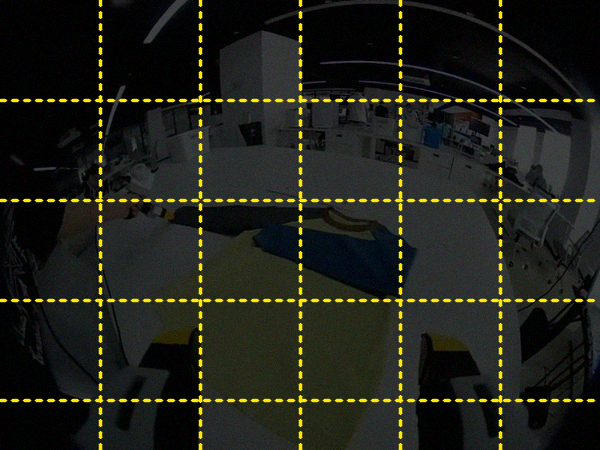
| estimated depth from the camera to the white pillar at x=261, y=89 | 2073 millimeters |
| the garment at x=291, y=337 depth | 234 millimeters |
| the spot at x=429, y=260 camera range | 344 millimeters |
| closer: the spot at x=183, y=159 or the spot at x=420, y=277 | the spot at x=420, y=277 |
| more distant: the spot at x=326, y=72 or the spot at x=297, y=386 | the spot at x=326, y=72 |
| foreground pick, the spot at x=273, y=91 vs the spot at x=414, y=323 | the spot at x=414, y=323 |
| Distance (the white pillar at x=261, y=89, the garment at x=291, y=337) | 2953 millimeters |
